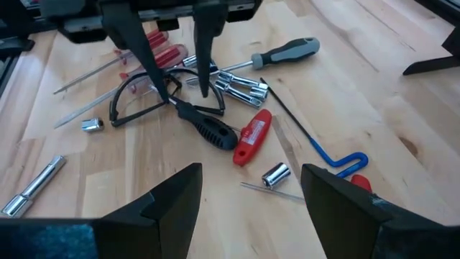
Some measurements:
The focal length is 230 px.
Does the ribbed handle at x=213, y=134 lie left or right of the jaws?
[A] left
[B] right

A

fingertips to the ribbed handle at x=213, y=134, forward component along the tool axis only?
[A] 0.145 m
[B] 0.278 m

A

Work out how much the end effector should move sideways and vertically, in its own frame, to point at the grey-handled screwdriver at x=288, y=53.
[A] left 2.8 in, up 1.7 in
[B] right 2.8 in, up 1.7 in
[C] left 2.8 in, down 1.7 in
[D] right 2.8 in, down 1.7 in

B

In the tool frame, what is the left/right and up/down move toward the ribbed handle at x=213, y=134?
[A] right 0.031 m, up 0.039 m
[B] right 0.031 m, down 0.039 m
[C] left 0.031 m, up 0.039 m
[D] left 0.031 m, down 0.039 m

D

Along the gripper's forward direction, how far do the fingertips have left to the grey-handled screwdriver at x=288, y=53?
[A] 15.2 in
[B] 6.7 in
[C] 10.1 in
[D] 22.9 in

C

